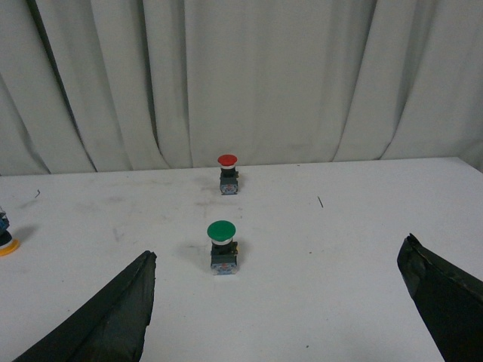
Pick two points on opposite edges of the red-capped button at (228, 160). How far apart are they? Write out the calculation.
Real span ≈ 3.8 cm
Endpoints: (217, 160), (237, 160)
Span in the image = 237 − 217 = 20 px
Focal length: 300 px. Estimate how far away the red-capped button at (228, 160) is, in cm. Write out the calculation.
Distance from the camera = focal length × real span ÷ span in the image = 300 × 3.8 ÷ 20 = 57.0 cm
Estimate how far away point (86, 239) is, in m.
0.508
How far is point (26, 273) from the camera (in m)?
0.445
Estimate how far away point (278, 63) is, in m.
0.566
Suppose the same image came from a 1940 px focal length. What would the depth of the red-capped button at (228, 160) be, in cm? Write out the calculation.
Distance from the camera = focal length × real span ÷ span in the image = 1940 × 3.8 ÷ 20 = 368.6 cm
